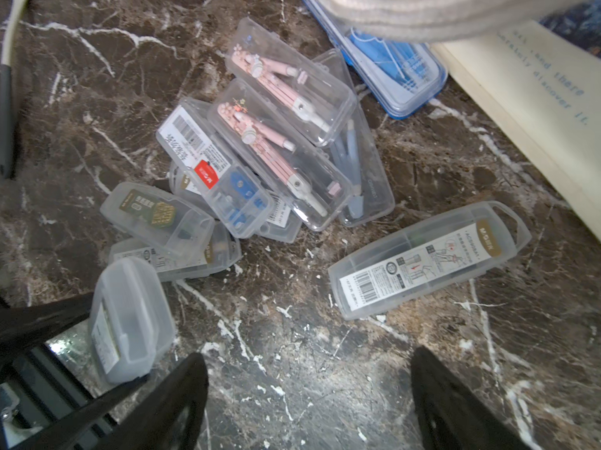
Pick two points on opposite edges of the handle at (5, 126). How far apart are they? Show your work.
Actual size ≈ 13.4 cm
Edge pixels: (5, 178), (6, 64)
Apparent size = √((6 - 5)² + (178 - 64)²) = 114 px
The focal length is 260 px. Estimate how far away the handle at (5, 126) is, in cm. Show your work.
Distance from the camera = focal length · actual size / apparent size = 260 · 13.4 / 114 = 30.6 cm
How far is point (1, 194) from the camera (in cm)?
33.2
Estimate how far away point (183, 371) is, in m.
0.081
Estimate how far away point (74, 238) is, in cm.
29.5
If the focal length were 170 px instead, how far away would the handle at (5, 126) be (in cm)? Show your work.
Distance from the camera = focal length · actual size / apparent size = 170 · 13.4 / 114 = 20.0 cm
